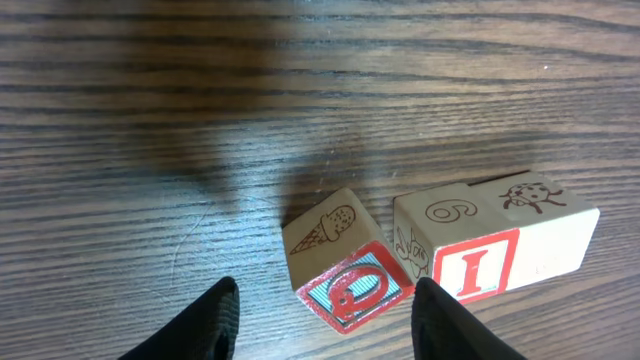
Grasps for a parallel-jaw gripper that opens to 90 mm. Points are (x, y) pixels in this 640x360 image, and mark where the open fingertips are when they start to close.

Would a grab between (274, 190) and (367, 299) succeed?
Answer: Yes

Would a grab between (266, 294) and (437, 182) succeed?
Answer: No

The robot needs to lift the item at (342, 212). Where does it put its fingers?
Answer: [[276, 267], [371, 185]]

